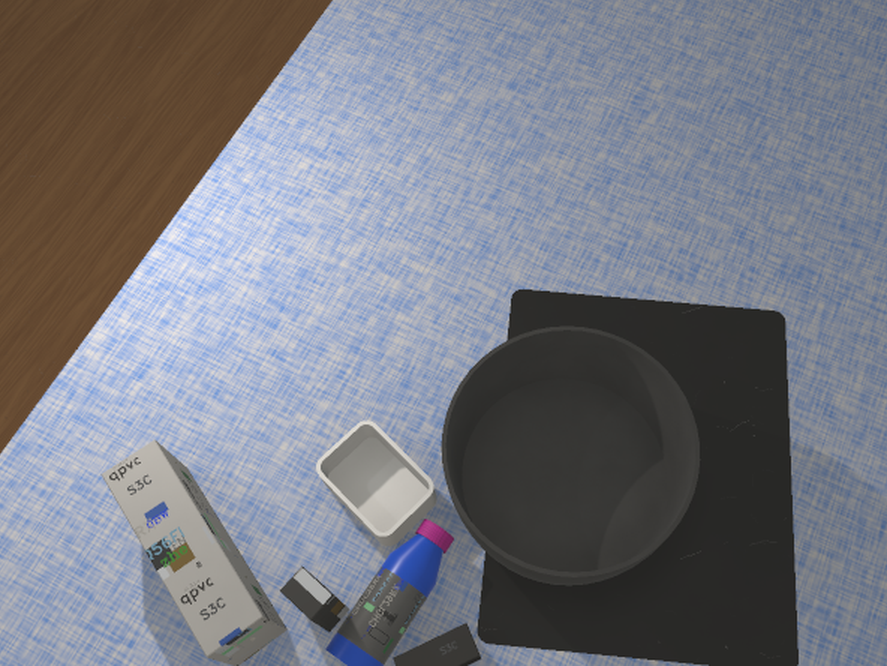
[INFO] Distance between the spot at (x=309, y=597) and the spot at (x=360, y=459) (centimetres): 15
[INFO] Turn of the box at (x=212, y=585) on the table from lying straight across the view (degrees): 55
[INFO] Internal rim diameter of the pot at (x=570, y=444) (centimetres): 19
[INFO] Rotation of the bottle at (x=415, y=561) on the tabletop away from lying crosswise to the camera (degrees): 56
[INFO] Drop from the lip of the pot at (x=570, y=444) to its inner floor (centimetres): 9
